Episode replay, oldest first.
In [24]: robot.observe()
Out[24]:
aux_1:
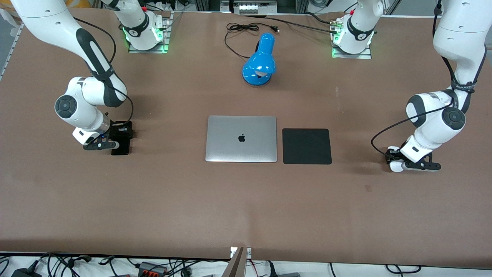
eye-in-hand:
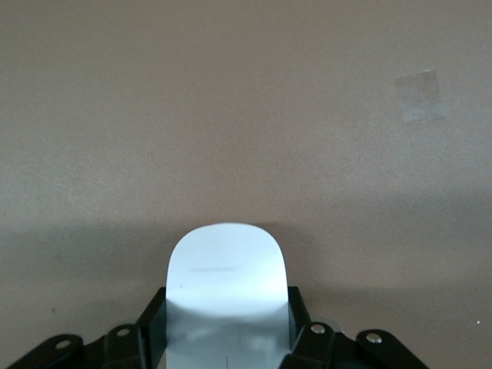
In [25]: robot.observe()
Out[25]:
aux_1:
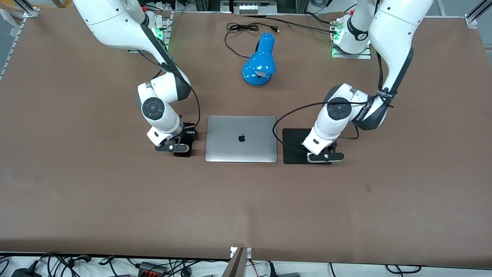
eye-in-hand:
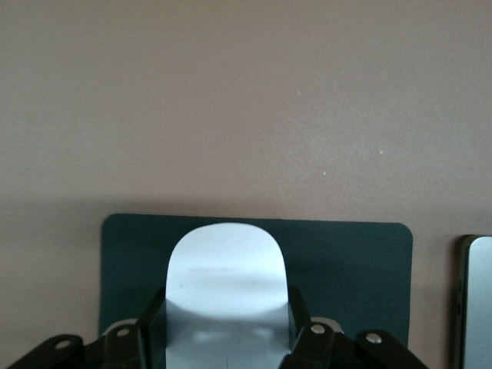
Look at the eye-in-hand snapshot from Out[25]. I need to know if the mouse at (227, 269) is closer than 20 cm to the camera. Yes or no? Yes.
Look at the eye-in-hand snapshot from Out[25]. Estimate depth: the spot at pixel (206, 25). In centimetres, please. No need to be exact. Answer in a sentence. The photo places the spot at pixel (206, 25) at a depth of 18 cm.
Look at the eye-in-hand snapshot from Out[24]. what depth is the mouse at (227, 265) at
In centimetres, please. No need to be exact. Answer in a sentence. The mouse at (227, 265) lies at roughly 15 cm from the camera.
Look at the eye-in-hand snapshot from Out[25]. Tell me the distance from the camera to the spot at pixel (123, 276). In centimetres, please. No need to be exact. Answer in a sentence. Looking through the camera, the spot at pixel (123, 276) is about 19 cm away.
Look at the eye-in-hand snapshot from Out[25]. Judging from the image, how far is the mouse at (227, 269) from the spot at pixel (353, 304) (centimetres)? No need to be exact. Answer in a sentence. The distance of the mouse at (227, 269) from the spot at pixel (353, 304) is about 9 cm.
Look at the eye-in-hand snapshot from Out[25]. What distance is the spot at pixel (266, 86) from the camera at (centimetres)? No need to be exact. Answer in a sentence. Relative to the camera, the spot at pixel (266, 86) sits at a depth of 18 cm.
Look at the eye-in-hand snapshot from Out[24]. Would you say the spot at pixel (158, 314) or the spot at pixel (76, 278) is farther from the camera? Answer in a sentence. Between the spot at pixel (158, 314) and the spot at pixel (76, 278), the more distant from the lens is the spot at pixel (76, 278).
